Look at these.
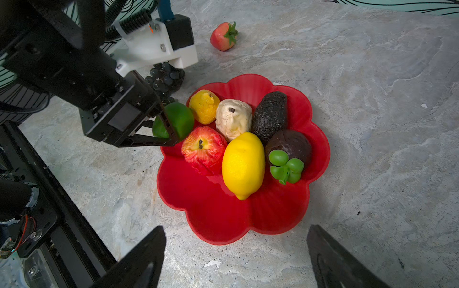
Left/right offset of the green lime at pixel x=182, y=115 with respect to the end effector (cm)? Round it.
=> 8 centimeters to the left.
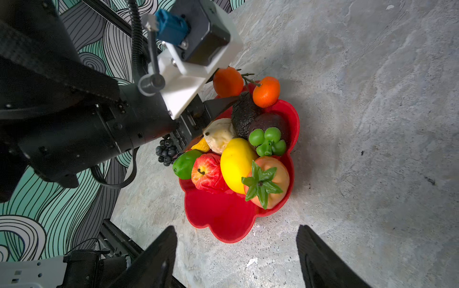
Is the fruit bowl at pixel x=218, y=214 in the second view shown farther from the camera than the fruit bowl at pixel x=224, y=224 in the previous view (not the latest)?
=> Yes.
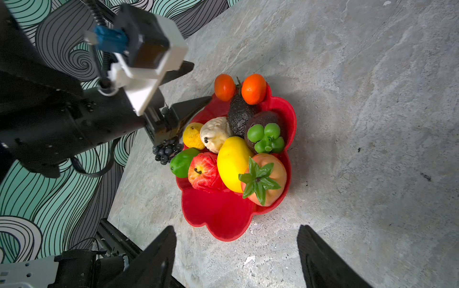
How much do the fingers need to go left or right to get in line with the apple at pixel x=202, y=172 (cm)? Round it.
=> 5 centimeters to the left.
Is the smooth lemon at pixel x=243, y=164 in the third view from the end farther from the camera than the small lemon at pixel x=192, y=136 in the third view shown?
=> No.
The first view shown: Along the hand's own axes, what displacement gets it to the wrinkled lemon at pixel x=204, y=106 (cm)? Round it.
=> 5 centimeters to the left; 2 centimeters up; 20 centimeters forward.
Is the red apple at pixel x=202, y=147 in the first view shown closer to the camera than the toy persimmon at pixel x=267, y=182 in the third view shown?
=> No.
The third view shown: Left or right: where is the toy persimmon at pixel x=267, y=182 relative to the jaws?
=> Right.
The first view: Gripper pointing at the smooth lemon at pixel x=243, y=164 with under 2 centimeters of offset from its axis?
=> No.
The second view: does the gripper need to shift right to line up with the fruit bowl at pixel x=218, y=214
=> No.
